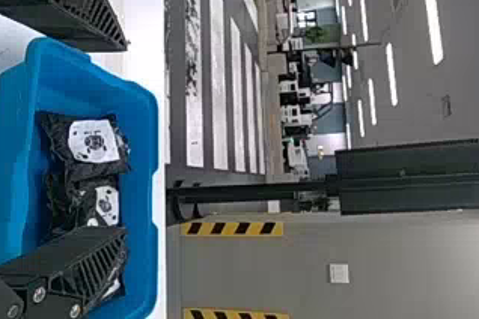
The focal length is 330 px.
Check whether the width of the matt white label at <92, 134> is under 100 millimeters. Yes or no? yes
